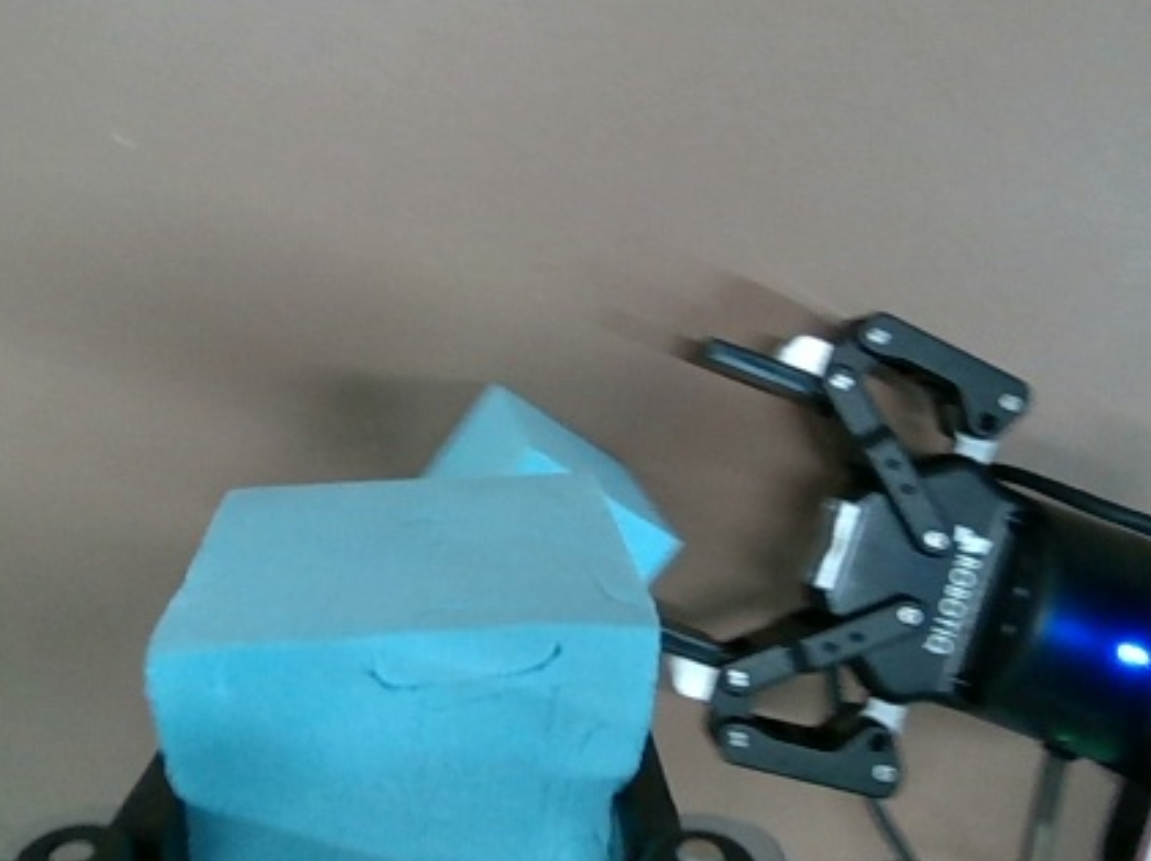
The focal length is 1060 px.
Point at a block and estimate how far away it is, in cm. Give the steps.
Location: (403, 673)
Edge pixels: (159, 739), (643, 739)
Apparent span = 643 - 159 = 484 px
Real span ≈ 5.9 cm
Distance = focal length · real span / apparent span = 1060 · 5.9 / 484 = 12.9 cm
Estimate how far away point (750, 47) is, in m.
0.348
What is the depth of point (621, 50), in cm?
34.2
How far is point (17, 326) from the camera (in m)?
0.336
